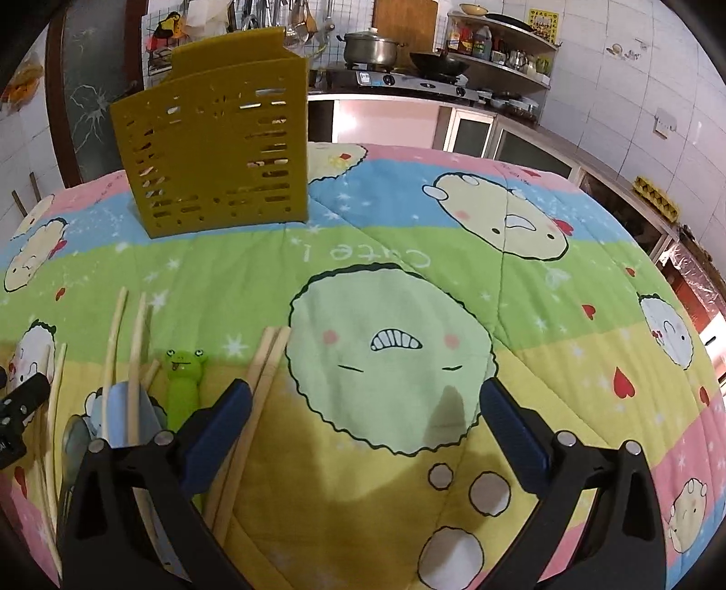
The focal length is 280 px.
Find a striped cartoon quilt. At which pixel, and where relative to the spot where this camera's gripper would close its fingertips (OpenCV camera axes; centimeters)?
[522,327], offset (10.0, -1.8, 2.8)

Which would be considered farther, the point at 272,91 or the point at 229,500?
the point at 272,91

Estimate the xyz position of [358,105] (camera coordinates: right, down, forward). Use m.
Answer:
(-0.023, -0.760, 0.919)

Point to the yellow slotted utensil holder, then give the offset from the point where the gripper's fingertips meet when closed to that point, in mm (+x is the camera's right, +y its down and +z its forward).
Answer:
(218, 159), offset (-105, -136, 34)

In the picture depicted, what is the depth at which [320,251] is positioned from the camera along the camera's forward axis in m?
0.19

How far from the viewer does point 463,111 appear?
107.5cm

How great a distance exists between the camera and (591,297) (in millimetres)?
176

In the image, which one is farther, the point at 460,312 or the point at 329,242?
the point at 329,242

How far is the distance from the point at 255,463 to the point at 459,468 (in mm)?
89

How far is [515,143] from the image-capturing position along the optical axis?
1131 millimetres

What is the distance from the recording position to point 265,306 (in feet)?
0.50

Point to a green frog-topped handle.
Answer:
(184,381)

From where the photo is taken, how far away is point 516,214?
247mm

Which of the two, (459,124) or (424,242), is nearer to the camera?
(424,242)

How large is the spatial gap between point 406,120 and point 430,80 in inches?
10.22

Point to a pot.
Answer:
(370, 46)

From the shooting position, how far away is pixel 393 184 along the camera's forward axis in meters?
0.26

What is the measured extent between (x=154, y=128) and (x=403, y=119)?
1183 millimetres

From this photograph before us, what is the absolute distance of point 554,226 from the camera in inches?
9.58

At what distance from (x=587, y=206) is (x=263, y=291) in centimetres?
43.0

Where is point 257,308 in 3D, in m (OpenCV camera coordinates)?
(-0.060, 0.006, 0.150)

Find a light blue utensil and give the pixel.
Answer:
(118, 409)
